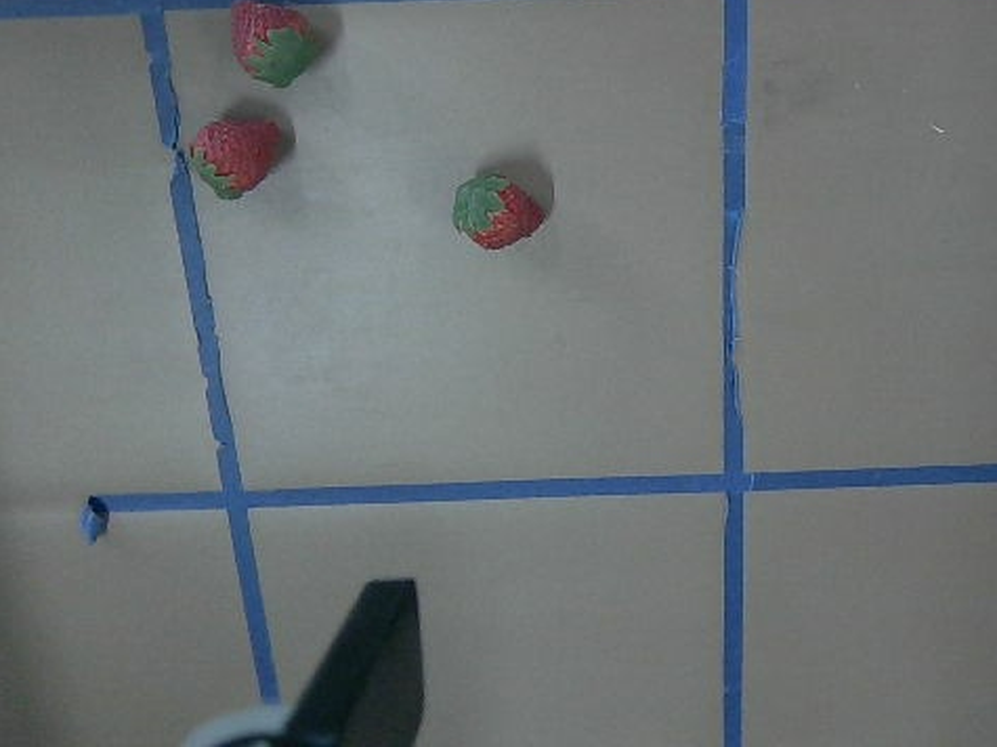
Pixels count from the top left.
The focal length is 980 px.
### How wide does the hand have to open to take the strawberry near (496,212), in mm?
Maybe 31 millimeters.

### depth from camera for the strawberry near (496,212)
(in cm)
39.7 centimeters, roughly.

